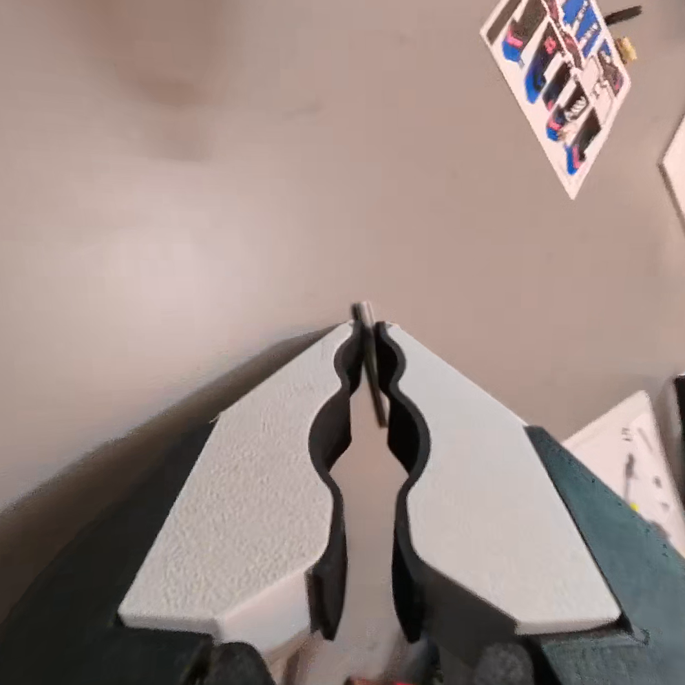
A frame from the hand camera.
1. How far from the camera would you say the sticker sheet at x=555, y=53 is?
220 mm
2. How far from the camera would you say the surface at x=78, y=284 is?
115 mm
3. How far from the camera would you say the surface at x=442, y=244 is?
179 mm
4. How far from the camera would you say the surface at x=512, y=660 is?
56 mm
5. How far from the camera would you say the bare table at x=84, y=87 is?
118 mm
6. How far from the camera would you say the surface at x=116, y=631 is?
62 mm
